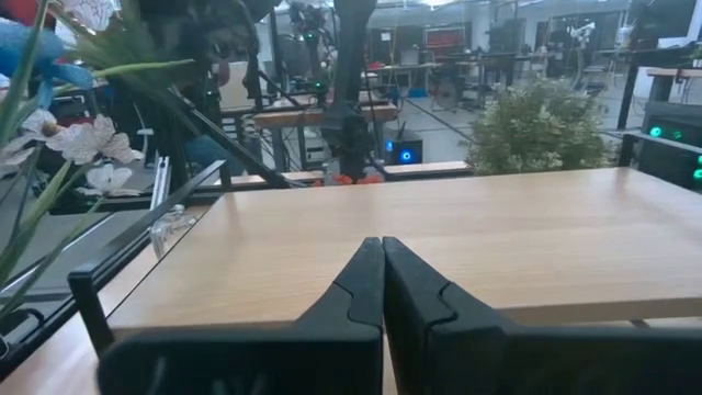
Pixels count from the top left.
Give the 3D distance separating the spot at pixel <648, 210> and the spot at pixel <270, 187>. Reply in plain English.
Estimated: 61.4cm.
Tell me how far into the scene the spot at pixel <270, 326> sits, measured from the camera. Reply in plain English.
About 16.7cm.
Can you tell me whether the spot at pixel <270, 187> or the spot at pixel <684, 195> is closer to the camera? Reply in plain English.
The spot at pixel <684, 195>, it seems.
What depth does the camera see the spot at pixel <363, 192> at? Reply in plain English.
The camera is 32.1cm from the spot at pixel <363, 192>.
Between the spot at pixel <648, 210> and the spot at pixel <239, 30>, how much farther out is the latter? Reply in plain English.
15.5cm farther.
In this picture, how far from the camera is the spot at pixel <658, 24>? Reply in plain English.
Roughly 306.8cm from the viewpoint.
What's the straight distance from the spot at pixel <363, 192> over to the spot at pixel <270, 326>? Reply in plain English.
Straight line: 17.5cm.
